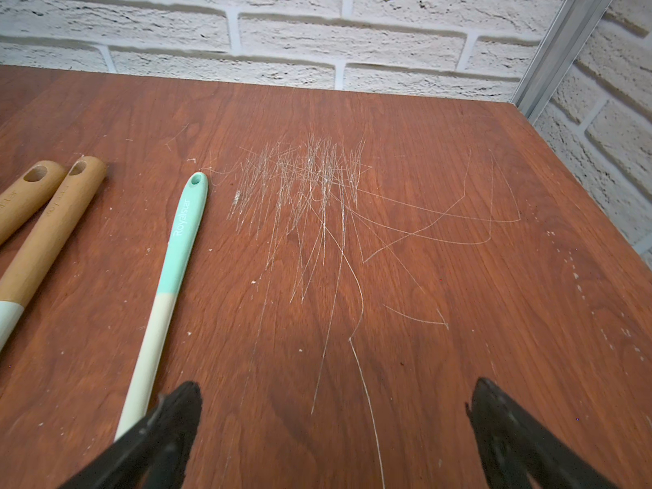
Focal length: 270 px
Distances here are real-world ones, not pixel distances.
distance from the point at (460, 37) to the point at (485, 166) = 17.6 cm
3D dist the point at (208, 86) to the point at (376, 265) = 29.0 cm
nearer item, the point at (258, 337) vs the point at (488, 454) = the point at (488, 454)
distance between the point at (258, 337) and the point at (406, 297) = 9.9 cm
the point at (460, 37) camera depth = 33.8 cm
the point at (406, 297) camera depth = 18.6 cm
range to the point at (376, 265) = 19.9 cm
